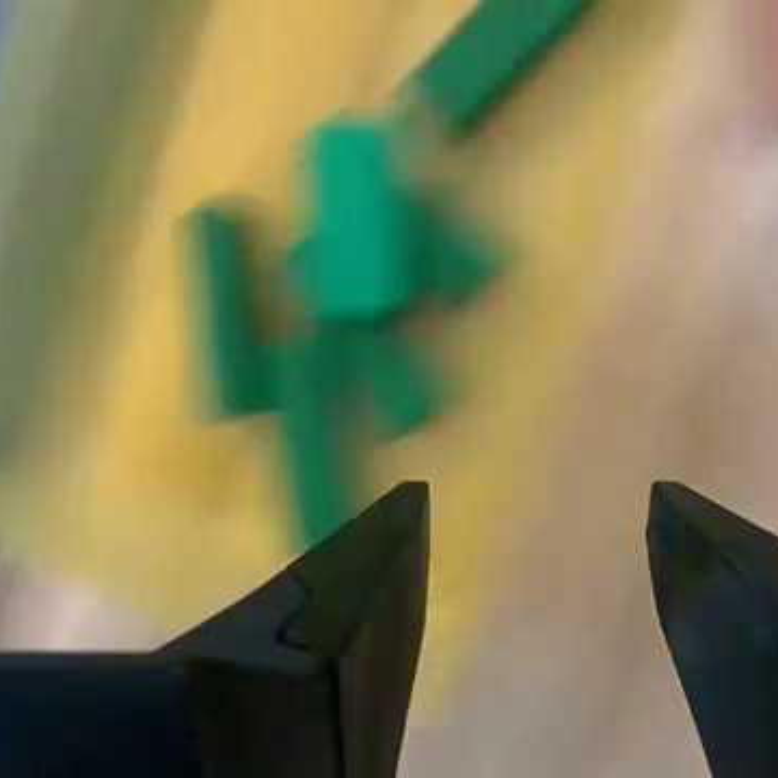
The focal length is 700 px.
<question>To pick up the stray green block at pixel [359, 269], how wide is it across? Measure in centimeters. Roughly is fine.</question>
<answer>The width of the stray green block at pixel [359, 269] is 3 cm.</answer>
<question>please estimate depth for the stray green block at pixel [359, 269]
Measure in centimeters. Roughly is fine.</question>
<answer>Looking through the camera, the stray green block at pixel [359, 269] is about 22 cm away.</answer>
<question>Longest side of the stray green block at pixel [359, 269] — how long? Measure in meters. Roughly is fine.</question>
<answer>In the real world, the longest dimension of the stray green block at pixel [359, 269] is about 0.06 m.</answer>
